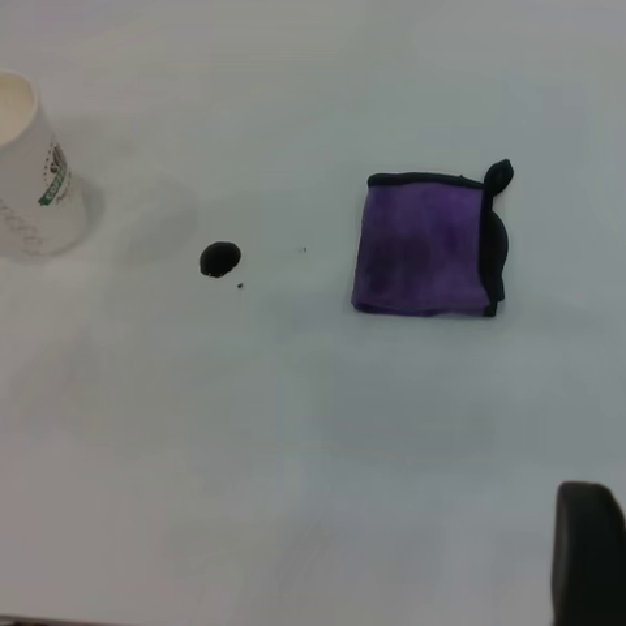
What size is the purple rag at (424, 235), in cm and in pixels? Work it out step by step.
True span ≈ 11.1 cm
Opposite edges: (361, 231), (508, 241)
Span in the image = √((508 - 361)² + (241 - 231)²) = 147 px
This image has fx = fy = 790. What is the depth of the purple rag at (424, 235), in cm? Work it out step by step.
Distance from the camera = focal length × true span / span in the image = 790 × 11.1 / 147 = 59.7 cm
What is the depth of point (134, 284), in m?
0.604
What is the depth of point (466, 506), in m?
0.493
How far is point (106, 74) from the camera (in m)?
0.733
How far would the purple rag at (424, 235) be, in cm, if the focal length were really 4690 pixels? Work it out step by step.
Distance from the camera = focal length × true span / span in the image = 4690 × 11.1 / 147 = 354.1 cm
